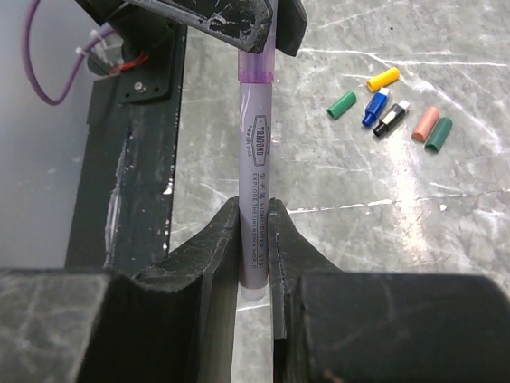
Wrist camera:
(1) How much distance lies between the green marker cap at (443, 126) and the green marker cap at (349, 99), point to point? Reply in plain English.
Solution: The green marker cap at (349, 99) lies at a distance from the green marker cap at (443, 126) of about 8.9 centimetres.
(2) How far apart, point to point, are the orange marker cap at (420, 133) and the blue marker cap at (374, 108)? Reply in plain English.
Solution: The direct distance between the orange marker cap at (420, 133) and the blue marker cap at (374, 108) works out to 4.7 centimetres.
